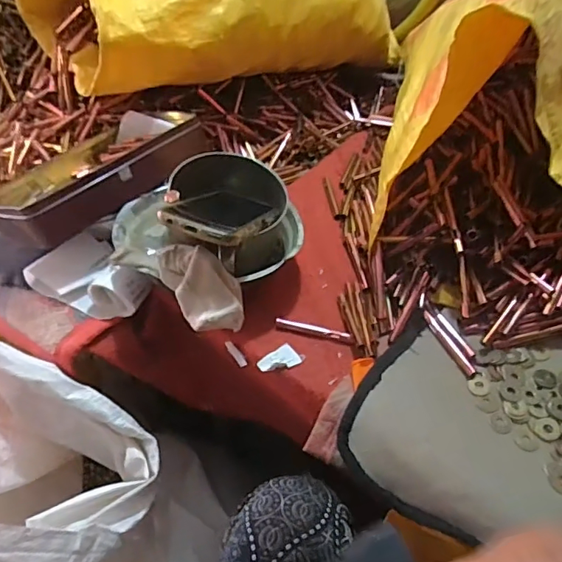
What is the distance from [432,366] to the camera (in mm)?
493

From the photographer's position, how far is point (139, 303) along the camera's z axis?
0.582 m

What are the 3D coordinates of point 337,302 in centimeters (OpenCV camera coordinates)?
(6.4, 2.5, 56.6)

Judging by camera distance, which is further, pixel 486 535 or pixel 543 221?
pixel 543 221

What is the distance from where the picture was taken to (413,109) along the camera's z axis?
1.975 feet

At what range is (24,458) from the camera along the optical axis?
0.579 m

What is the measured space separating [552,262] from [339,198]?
0.954 ft

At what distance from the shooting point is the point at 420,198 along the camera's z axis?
0.553 metres

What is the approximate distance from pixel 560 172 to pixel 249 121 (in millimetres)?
506

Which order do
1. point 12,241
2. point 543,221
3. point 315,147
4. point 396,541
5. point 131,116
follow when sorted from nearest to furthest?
1. point 396,541
2. point 543,221
3. point 12,241
4. point 131,116
5. point 315,147

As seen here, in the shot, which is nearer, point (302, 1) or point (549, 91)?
point (549, 91)

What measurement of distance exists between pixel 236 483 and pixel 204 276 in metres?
0.389

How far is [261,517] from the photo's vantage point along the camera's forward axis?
36.2 centimetres

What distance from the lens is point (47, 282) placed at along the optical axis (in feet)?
1.979

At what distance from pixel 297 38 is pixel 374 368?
531mm

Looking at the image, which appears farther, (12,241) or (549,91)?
(12,241)

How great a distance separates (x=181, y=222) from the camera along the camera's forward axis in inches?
18.15

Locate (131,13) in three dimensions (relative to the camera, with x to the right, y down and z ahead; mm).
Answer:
(-178, -318, 642)

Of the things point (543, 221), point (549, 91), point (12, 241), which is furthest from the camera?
point (12, 241)

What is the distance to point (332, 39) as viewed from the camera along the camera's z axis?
82.6 cm

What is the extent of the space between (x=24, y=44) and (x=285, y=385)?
2.419 ft

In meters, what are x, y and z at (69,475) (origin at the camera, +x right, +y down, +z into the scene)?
(-0.300, 0.278, 0.706)

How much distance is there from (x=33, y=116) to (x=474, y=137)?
2.172ft
